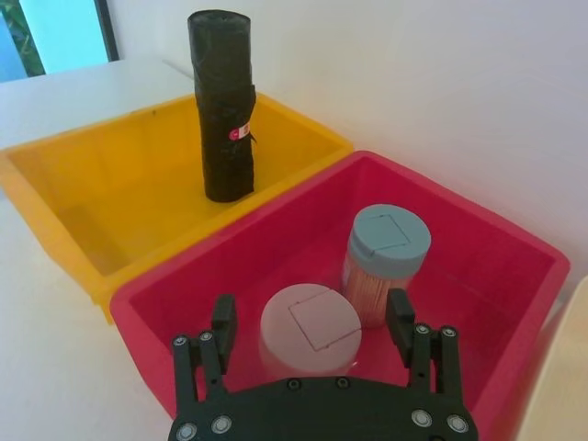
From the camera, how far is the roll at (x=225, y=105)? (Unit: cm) 28.0
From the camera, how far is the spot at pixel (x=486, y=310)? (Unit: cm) 29.1
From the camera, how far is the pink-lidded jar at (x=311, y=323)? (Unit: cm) 17.5
